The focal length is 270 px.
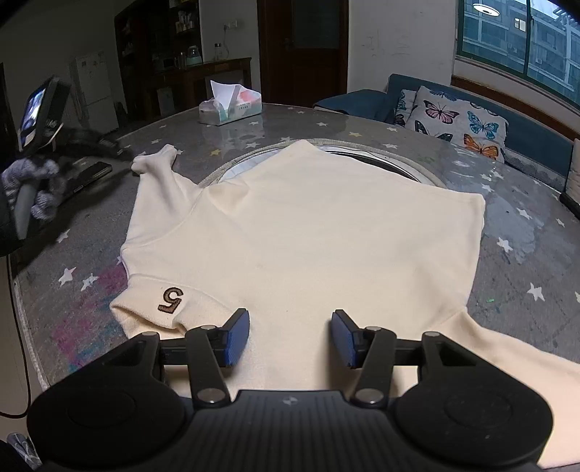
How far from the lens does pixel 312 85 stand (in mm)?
2105

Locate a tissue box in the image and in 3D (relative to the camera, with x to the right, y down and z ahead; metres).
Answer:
(232, 107), at (-0.123, -0.309, 0.509)

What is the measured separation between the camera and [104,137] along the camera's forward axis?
0.254m

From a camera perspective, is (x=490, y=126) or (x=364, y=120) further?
(x=490, y=126)

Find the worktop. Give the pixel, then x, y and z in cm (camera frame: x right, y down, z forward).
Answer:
[514, 232], at (27.7, -2.5, 24.7)

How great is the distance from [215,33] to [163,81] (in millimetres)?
834

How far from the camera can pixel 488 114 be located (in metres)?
1.088

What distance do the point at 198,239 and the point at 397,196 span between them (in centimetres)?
22.2

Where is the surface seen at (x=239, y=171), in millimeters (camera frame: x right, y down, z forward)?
(-68, -110, 351)

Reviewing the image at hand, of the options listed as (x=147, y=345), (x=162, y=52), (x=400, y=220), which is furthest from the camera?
(x=162, y=52)

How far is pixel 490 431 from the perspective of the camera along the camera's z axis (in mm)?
34

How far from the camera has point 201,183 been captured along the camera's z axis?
0.326 metres

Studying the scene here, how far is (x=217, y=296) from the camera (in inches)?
7.40

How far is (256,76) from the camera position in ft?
7.089

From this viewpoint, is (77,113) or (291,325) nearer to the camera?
(291,325)

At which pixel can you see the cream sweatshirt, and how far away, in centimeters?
(308, 232), 24.7 centimeters

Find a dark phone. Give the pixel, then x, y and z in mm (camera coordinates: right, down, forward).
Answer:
[88, 174], at (-363, -141, 374)

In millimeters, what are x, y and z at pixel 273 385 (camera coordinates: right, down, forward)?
(-9, 76, 141)

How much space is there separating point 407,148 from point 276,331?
40.4 centimetres

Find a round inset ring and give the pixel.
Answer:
(398, 163)

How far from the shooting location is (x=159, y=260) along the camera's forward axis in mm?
210

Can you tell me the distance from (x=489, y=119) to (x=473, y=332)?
5.238 feet
